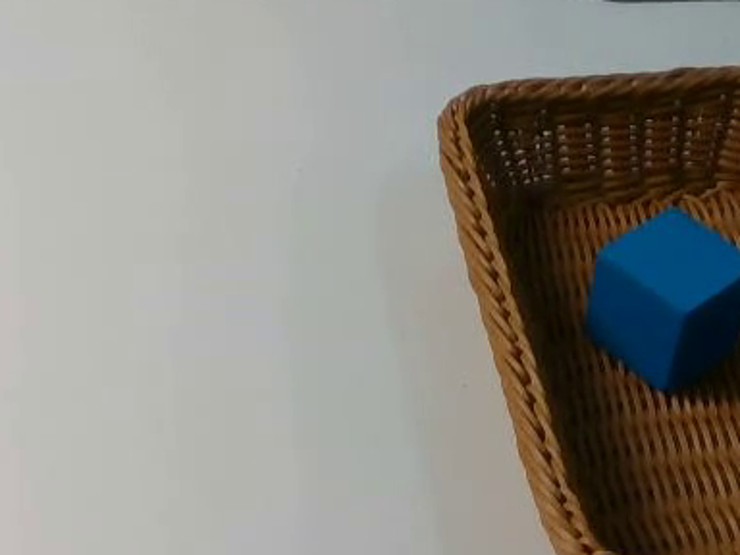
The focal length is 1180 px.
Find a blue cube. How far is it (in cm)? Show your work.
Position in the image: (671, 284)
Endpoints: (623, 363), (711, 232)
Span in pixels = sqrt((711 - 623)^2 + (363 - 232)^2) = 158 px
Real span: about 6.9 cm
Distance = focal length * real span / span in pixels = 1180 * 6.9 / 158 = 51.5 cm
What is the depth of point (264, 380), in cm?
52.9
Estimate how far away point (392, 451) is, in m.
0.506
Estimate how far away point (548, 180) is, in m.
0.606
